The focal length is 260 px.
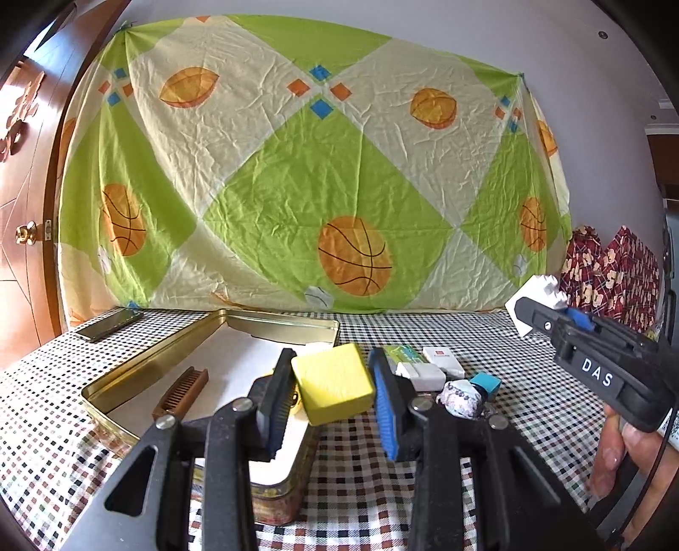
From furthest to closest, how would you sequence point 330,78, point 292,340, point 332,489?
point 330,78 → point 292,340 → point 332,489

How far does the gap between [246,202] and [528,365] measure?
0.584 m

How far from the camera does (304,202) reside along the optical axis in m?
0.475

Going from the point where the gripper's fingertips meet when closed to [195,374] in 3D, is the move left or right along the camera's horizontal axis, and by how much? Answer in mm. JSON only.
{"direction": "left", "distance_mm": 153}

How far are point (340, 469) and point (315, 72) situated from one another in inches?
25.96

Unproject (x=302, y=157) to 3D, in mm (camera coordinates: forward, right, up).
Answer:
(455, -57, 257)

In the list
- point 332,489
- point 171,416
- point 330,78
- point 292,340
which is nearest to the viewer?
point 171,416

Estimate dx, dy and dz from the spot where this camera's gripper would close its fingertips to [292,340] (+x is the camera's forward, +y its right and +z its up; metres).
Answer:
(0.259, -0.061, -0.043)

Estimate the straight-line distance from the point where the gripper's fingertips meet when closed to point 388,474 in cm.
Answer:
12.2

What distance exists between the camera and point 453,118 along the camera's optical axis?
484mm

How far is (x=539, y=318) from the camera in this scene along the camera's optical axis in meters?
0.136

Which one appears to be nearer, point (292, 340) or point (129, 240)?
point (292, 340)

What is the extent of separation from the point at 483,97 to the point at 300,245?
66.2cm

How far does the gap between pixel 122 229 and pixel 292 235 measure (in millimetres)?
383

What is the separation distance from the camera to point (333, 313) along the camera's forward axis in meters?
0.564

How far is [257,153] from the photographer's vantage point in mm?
437

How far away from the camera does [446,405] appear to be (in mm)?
217

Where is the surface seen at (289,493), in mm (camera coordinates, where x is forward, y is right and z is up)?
(110, -24, -113)

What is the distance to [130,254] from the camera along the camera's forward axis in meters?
0.428

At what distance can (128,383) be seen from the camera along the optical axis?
0.193 meters

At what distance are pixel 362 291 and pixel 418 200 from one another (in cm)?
23.1

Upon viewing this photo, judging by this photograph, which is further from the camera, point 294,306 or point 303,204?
point 294,306

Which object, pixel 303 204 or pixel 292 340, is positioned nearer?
pixel 292 340

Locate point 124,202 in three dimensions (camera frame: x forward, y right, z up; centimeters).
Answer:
(40.3, -44.8, 18.9)

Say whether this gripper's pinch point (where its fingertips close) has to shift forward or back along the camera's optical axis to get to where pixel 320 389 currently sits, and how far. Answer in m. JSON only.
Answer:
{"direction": "back", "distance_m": 0.035}

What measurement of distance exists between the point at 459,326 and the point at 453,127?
475 mm

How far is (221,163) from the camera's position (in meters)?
0.429
